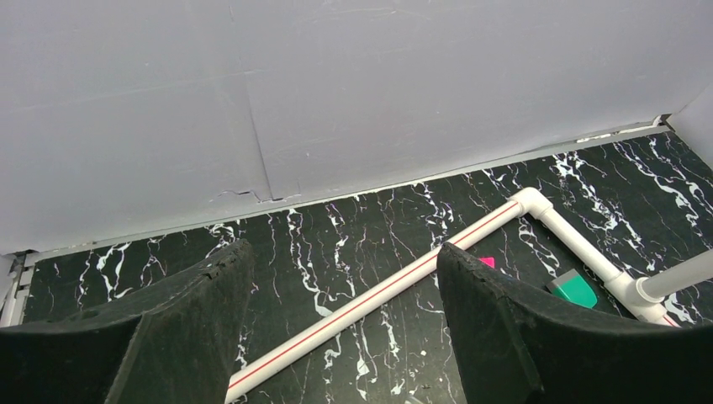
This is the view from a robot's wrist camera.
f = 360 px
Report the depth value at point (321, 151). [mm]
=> 521 millimeters.
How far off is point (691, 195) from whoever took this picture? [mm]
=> 596 millimeters.
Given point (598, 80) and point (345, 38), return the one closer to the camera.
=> Point (345, 38).
